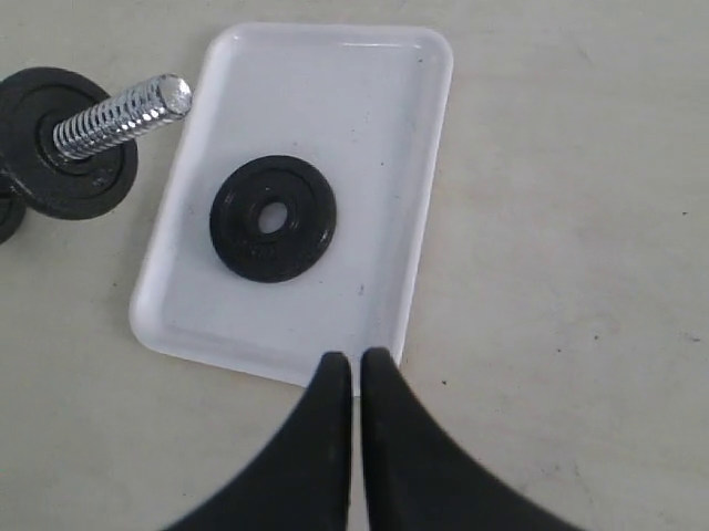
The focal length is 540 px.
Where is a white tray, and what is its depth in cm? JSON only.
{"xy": [346, 99], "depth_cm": 40.7}
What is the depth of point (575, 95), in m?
0.366
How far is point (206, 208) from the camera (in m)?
0.408
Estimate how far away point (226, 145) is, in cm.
42.0
